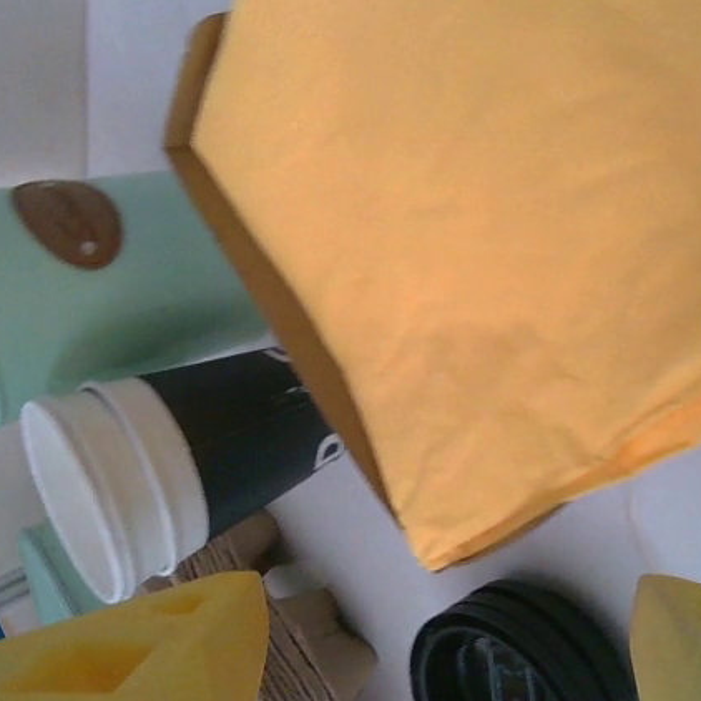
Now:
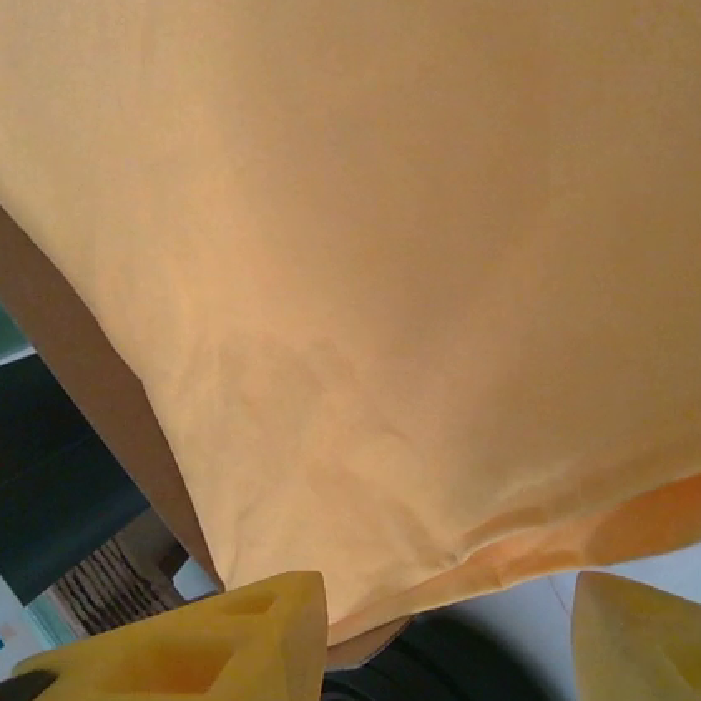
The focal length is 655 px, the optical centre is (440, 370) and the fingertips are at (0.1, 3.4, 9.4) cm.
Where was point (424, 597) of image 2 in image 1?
[575, 488]
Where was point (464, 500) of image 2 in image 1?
[615, 412]
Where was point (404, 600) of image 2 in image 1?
[559, 493]
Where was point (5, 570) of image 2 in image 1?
[213, 506]
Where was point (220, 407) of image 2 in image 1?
[421, 379]
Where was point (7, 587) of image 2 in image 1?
[208, 520]
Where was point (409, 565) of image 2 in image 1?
[566, 467]
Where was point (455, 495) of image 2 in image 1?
[609, 410]
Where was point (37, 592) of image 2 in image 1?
[230, 526]
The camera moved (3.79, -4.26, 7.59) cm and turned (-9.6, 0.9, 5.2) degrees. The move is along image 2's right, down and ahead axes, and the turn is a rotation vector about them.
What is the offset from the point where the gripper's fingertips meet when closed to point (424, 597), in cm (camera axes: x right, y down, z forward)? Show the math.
In image 1: (575, 488)
Lens distortion: small
Corrected for the turn = (575, 488) rotated by (9.6, -0.9, -5.2) degrees = (567, 365)
Shift in y = 365 − 597 = -232 px
Pixels from centre = 365 − 370 = -5 px
Depth = (focal length × move down − pixels from centre × move ahead) / shift = (655 × (-4.26) − (-5) × 7.59) / (-232) = (-2790.3 − (-37.95)) / (-232) = -2752.35 / (-232) = 11.9 cm
Right of the camera = (x − centre x) × depth / focal length = (424 − 440) × 11.9 / 655 = -0.3 cm
Down from the camera = (y − centre y) × depth / focal length = (597 − 370) × 11.9 / 655 = 4.1 cm
From the fingertips = (right, down, depth) − fingertips = (-0.3, 4.1, 11.9) − (0.1, 3.4, 9.4) = (-0.4, 0.7, 2.5) cm
Between the fingers? no
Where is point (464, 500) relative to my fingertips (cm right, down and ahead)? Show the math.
In image 1: (615, 412)
Lens distortion: small
Corrected for the turn = (615, 412) rotated by (9.6, -0.9, -5.2) degrees = (603, 287)
Shift in y = 287 − 500 = -213 px
Pixels from centre = 287 − 370 = -83 px
Depth = (focal length × move down − pixels from centre × move ahead) / shift = (655 × (-4.26) − (-83) × 7.59) / (-213) = (-2790.3 − (-629.97)) / (-213) = -2160.33 / (-213) = 10.1 cm
Right of the camera = (x − centre x) × depth / focal length = (464 − 440) × 10.1 / 655 = 0.4 cm
Down from the camera = (y − centre y) × depth / focal length = (500 − 370) × 10.1 / 655 = 2.0 cm
From the fingertips = (right, down, depth) − fingertips = (0.4, 2.0, 10.1) − (0.1, 3.4, 9.4) = (0.3, -1.4, 0.7) cm
Between the fingers? maybe
